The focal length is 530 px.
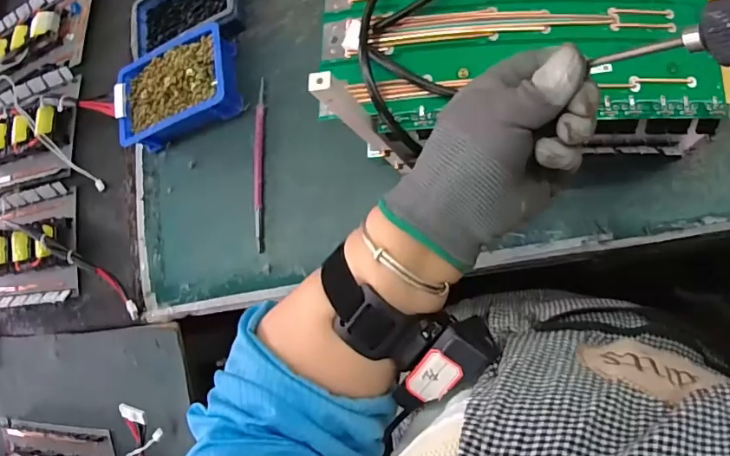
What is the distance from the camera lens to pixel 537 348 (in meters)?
0.289

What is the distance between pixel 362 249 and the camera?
29.9 centimetres

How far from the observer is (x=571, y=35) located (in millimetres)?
334

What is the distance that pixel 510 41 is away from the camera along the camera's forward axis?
13.63 inches

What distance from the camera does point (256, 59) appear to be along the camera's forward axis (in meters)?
0.586

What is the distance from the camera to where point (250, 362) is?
1.031ft

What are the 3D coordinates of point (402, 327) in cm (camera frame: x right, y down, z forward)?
(2.1, 5.6, 29.7)

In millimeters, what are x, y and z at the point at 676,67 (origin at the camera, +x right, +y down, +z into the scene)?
(209, -116, 311)

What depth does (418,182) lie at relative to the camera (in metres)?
0.284

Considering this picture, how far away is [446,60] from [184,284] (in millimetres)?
391

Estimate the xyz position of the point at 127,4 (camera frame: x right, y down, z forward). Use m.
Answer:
(-0.365, -0.310, 0.670)

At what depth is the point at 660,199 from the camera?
459 mm

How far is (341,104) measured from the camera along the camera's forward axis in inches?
12.84
